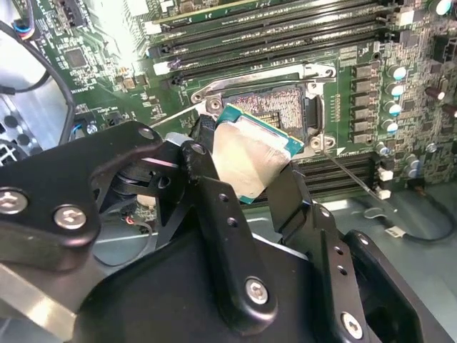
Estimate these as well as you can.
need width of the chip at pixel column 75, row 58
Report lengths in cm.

Approximately 1.2 cm

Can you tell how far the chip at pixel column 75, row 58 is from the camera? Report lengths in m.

Approximately 0.192 m

